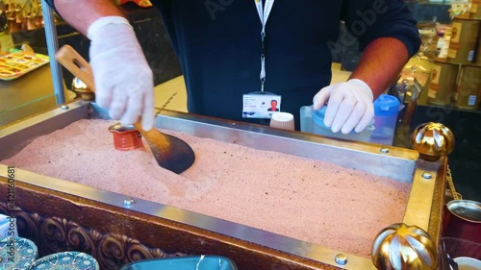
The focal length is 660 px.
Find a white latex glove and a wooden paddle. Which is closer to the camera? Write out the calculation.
White latex glove: at (121, 72), depth ~ 112.2 cm
Wooden paddle: at (154, 137), depth ~ 126.5 cm
Depths: 112.2 < 126.5
Answer: white latex glove
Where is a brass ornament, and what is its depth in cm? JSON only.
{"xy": [432, 140], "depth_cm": 113.2}
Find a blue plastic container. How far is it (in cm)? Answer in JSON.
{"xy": [386, 118], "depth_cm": 171.9}
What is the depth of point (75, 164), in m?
1.266
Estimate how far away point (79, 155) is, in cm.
130.2
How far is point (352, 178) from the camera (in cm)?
122.0
